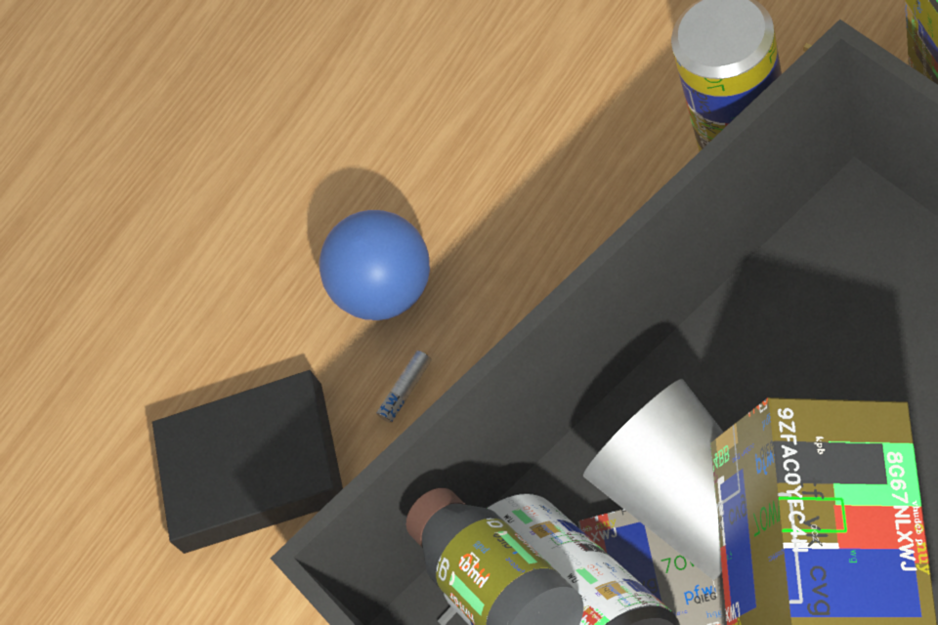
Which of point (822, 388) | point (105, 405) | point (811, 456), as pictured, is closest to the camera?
point (811, 456)

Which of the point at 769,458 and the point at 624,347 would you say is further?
the point at 624,347

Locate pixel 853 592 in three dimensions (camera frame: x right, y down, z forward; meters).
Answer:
(0.168, 0.122, 0.762)

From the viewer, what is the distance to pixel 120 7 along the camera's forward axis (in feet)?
3.925

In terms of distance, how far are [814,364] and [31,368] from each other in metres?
0.477

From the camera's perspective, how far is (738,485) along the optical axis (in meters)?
0.817

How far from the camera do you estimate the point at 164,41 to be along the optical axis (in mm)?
1173

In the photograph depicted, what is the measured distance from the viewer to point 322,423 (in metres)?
0.992

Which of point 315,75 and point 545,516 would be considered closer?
point 545,516

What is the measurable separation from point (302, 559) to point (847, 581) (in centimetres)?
26.2

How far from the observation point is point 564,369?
91.6cm

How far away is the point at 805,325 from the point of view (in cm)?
95.9

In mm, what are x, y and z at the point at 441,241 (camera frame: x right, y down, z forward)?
(-17, -42, 1046)

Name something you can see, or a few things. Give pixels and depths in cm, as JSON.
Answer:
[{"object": "cup", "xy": [666, 474], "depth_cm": 84.9}, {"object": "battery", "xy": [404, 386], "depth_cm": 99.7}]

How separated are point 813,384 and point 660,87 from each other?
220 millimetres

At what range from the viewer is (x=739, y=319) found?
971 millimetres

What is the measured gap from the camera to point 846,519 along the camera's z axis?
0.773 meters

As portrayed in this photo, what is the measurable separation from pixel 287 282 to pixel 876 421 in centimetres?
40.4
